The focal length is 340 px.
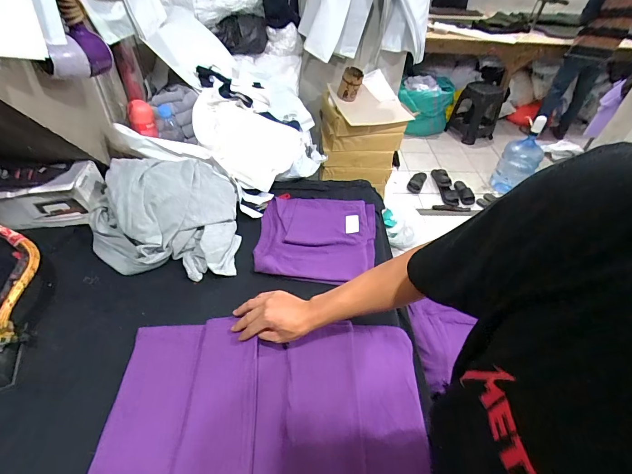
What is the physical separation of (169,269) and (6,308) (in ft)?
0.927

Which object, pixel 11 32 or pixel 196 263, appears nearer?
pixel 11 32

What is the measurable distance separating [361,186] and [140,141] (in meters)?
0.620

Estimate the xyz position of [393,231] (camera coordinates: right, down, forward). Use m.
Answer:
(0.448, -0.033, 1.978)

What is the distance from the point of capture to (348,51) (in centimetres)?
167.0

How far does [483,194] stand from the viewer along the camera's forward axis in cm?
262.1

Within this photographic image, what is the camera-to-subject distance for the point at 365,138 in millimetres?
1524

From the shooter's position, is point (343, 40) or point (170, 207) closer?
point (170, 207)

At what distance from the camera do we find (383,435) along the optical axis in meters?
0.570

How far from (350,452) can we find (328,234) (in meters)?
0.473

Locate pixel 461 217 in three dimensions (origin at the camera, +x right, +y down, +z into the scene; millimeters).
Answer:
(1027, -136, 2405)

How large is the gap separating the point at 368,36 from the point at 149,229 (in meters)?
1.530

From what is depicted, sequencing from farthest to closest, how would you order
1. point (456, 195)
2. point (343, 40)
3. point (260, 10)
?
1. point (456, 195)
2. point (343, 40)
3. point (260, 10)

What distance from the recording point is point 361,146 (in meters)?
1.543

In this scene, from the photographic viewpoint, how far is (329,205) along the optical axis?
3.105 ft

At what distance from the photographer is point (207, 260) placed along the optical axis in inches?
30.46

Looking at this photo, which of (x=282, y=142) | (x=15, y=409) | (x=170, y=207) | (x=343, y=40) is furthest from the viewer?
(x=343, y=40)

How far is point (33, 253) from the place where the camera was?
2.187 ft

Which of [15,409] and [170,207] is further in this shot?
[170,207]

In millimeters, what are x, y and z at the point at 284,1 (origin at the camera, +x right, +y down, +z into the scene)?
(-139, -1054, 1528)

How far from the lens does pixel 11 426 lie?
1.859 feet

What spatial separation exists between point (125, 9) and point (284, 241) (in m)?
0.599

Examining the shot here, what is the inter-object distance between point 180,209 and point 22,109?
12.61 inches
